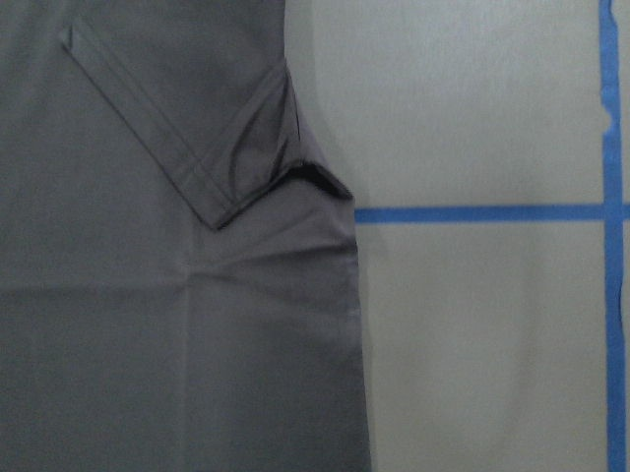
the spot at (360, 37) range from camera	27.9 cm.
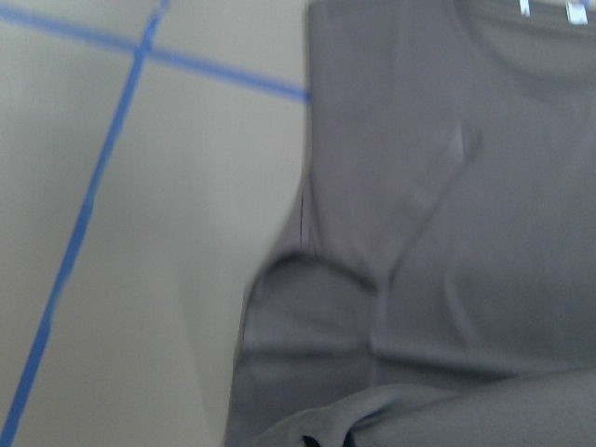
the spot at (102, 210) range from camera	35.1 cm.
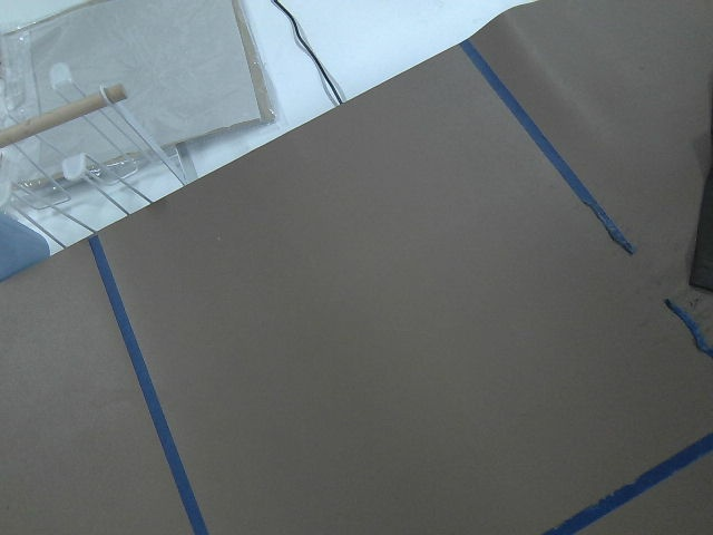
the spot at (563, 347) range from camera	40.9 cm.
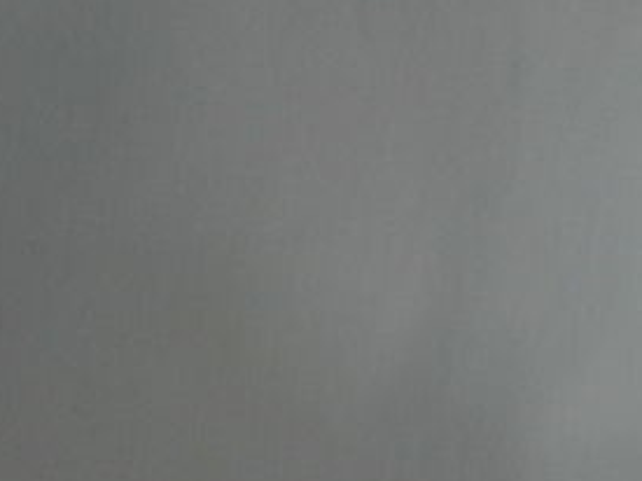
the spot at (155, 59) range from camera	21.3 cm.
